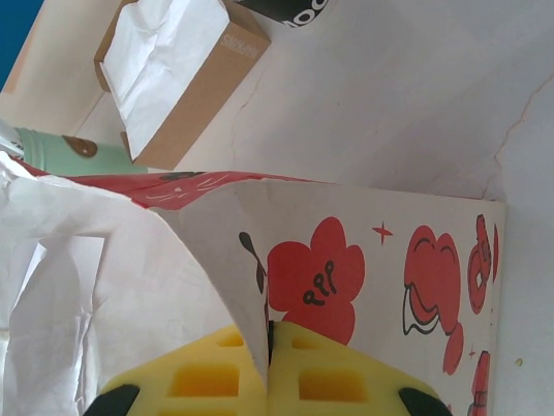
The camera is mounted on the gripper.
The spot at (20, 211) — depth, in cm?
Approximately 14 cm.
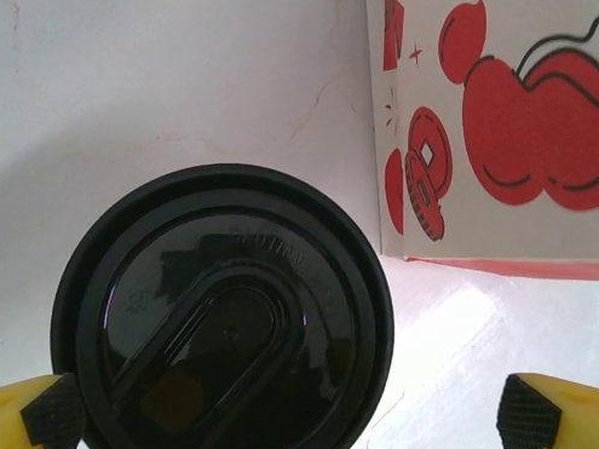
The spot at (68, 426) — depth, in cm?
Approximately 9 cm.
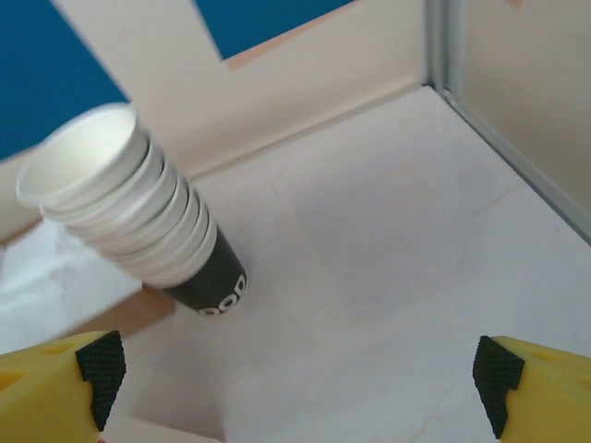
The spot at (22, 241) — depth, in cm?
Approximately 48 cm.
